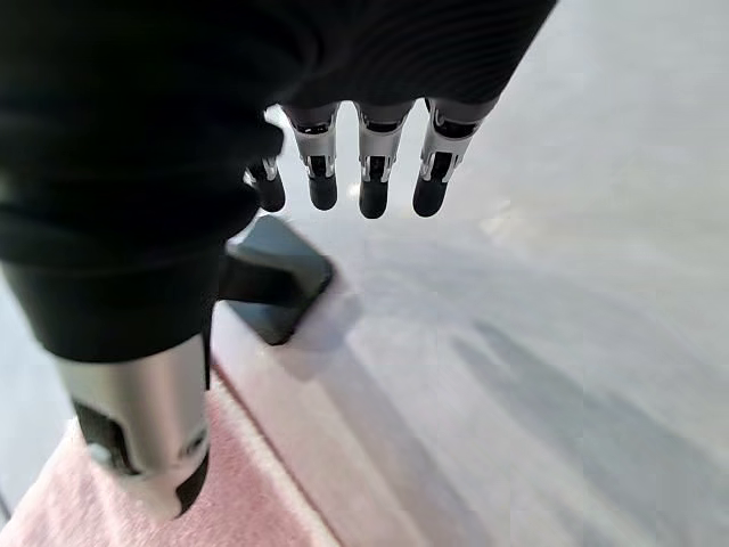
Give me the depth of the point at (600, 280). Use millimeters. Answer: 207
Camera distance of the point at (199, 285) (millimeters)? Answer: 59
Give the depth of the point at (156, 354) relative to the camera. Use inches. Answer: 2.3
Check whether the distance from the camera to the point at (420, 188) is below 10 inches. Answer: Yep.
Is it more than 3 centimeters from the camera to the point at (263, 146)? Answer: Yep.
